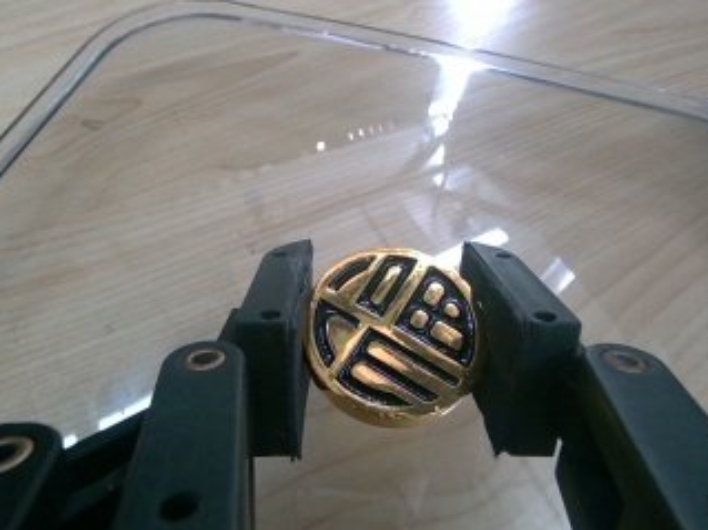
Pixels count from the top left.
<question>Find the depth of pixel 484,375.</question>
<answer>9.0 centimetres</answer>
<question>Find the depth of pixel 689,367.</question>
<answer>14.8 centimetres</answer>
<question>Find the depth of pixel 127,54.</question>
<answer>21.1 centimetres</answer>
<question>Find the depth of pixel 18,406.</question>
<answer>12.9 centimetres</answer>
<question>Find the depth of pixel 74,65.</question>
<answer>20.6 centimetres</answer>
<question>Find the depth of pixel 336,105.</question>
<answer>20.0 centimetres</answer>
